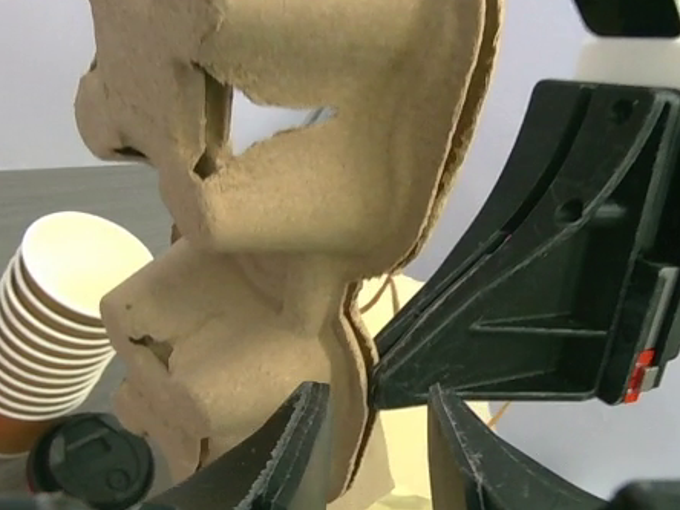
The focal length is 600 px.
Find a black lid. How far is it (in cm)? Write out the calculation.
Position in the image: (88, 458)
Edge pixels: (36, 442), (152, 477)
Size in the image = sqrt((152 - 36)^2 + (477 - 442)^2) = 121 px
Real size ≈ 8.5 cm
Distance from the camera = focal length * real size / size in the image = 600 * 8.5 / 121 = 42.1 cm
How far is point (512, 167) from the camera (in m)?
0.206
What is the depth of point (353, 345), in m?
0.173
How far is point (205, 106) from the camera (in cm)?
11.8
